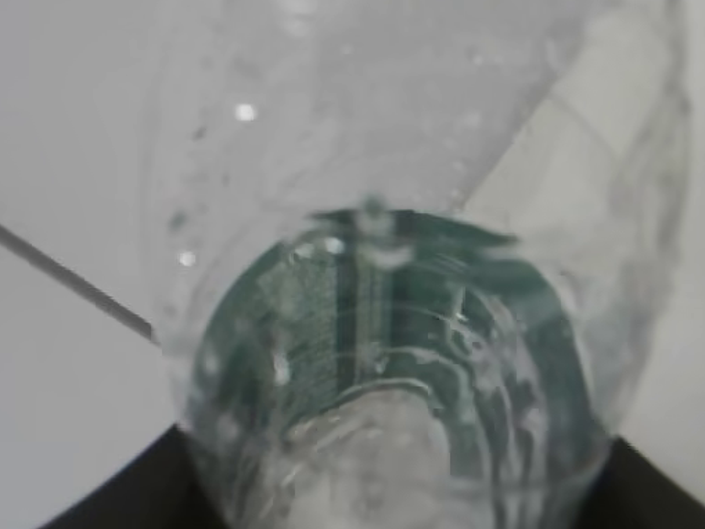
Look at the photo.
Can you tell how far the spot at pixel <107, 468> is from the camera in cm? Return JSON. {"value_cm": 36.8}
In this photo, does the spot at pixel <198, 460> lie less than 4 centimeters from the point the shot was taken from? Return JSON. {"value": false}
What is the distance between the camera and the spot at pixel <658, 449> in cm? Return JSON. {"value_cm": 22.6}
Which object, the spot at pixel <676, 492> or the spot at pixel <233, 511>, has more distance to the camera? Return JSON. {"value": "spot at pixel <233, 511>"}
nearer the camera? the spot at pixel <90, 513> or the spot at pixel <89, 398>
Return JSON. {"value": "spot at pixel <90, 513>"}
